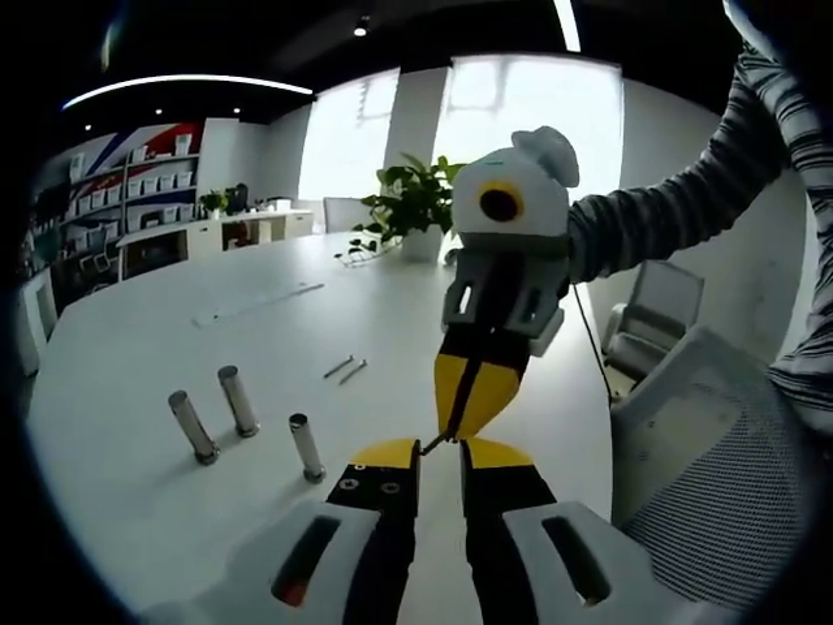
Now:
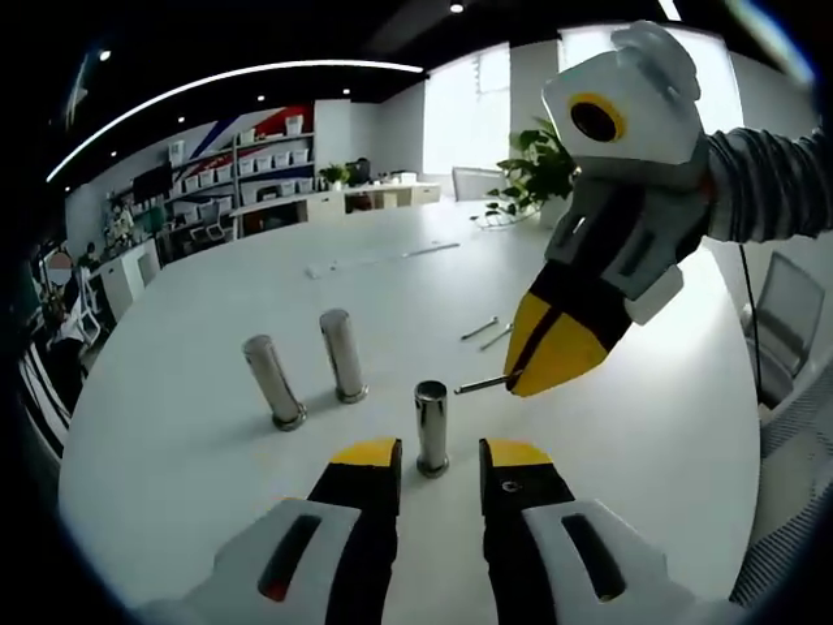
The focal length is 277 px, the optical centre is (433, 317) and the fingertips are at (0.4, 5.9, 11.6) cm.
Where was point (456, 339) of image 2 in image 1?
[321, 377]
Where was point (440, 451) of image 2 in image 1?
[316, 462]
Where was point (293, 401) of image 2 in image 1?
[208, 440]
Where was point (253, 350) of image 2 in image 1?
[176, 404]
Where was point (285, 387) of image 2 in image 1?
[201, 430]
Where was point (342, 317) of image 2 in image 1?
[234, 372]
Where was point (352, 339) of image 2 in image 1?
[243, 388]
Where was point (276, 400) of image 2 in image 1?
[197, 440]
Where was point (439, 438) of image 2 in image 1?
[311, 453]
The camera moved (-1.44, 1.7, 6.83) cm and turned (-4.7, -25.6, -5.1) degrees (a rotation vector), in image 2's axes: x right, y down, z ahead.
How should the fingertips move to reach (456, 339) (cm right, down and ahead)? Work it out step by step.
In image 1: (321, 377)
Lens distortion: small
With the camera's turn undone = (321, 377) rotated by (4.7, 25.6, 5.1) degrees = (447, 346)
Parallax in x = 447 - 456 = -9 px, too small to triangulate
Estimated depth ≈ 25.7 cm
Right of the camera = (x - centre x) * depth / focal length = (456 - 433) * 25.7 / 277 = 2.1 cm
Down from the camera = (y - centre y) * depth / focal length = (339 - 317) * 25.7 / 277 = 2.0 cm
From the fingertips = (right, down, depth) - fingertips = (2.1, 2.0, 25.7) - (0.4, 5.9, 11.6) = (1.7, -3.9, 14.1) cm
If I closed now, would that point be between the fingertips? no
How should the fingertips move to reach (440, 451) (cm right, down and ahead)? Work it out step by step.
In image 1: (316, 462)
Lens distortion: too large to triangulate
Estimated depth ≈ 12.9 cm
Right of the camera ≈ 0.4 cm
Down from the camera ≈ 6.8 cm
From the fingertips = (right, down, depth) - fingertips = (0.4, 6.8, 12.9) - (0.4, 5.9, 11.6) = (0.0, 0.9, 1.3) cm
If I closed now, would that point be between the fingertips? maybe
